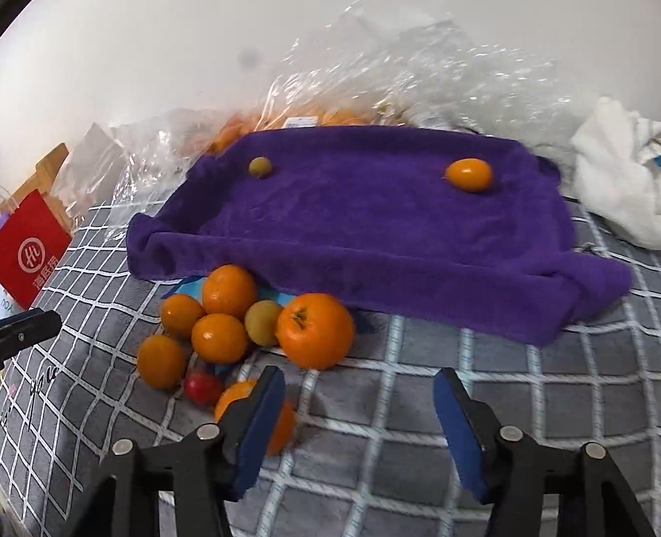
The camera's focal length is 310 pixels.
Work out how far the spot at pixel (140, 362) is from the pale yellow-green fruit near (263, 323). (in cm) Digits only.

9.0

Distance of the spot at pixel (291, 312) relative to the small red fruit near (203, 388) in cm? Digits only.

6.9

Need depth of the pale yellow-green fruit near (263, 323) from the camera. (in cm) Digits only.

17.5

In terms of distance from the camera, does the dark stem scar near (299, 317) exceed the spot at pixel (254, 201)?

no

Which one is deeper in the image, the spot at pixel (398, 38) or the small red fruit near (203, 388)?

spot at pixel (398, 38)

Need depth of the spot at pixel (291, 198) from the camera. (in cm) Digits only.

29.0

Along the viewing direction, how far away is the spot at pixel (140, 362) in cm? Digits only.

16.4

Camera-to-spot at pixel (353, 386) range in cm? Digits only.

15.7

